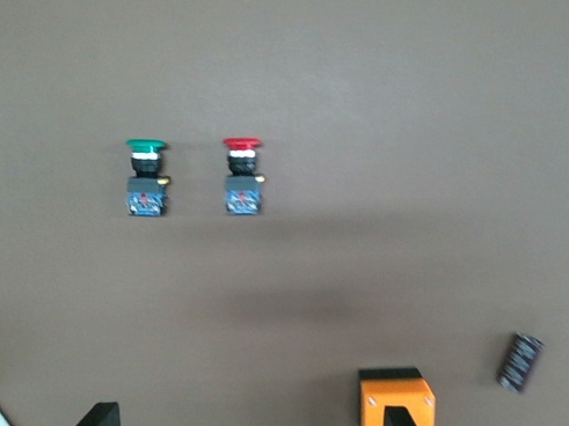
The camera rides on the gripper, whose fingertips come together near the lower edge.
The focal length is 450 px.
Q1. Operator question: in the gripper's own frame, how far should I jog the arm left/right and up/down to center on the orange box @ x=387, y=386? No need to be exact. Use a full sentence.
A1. The sideways and vertical offset from the gripper's axis to the orange box @ x=387, y=386 is 5 in right and 5 in down.

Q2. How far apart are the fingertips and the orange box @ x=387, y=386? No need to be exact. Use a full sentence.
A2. Measured at the fingertips, my distance to the orange box @ x=387, y=386 is 14 in.

